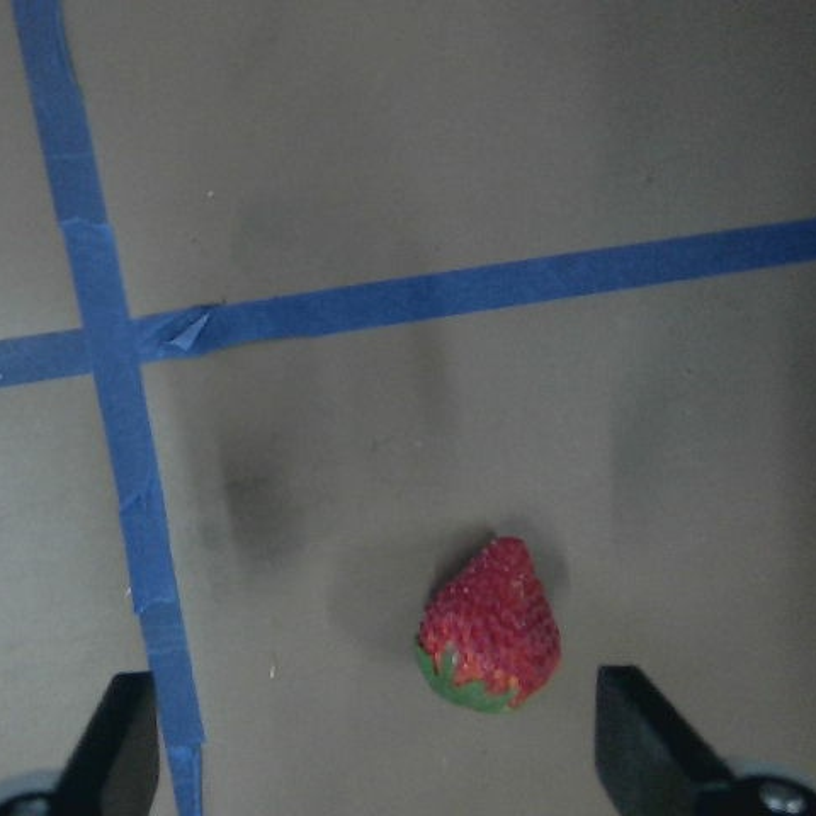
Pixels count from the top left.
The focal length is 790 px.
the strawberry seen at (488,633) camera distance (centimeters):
17.2
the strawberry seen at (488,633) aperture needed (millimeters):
34
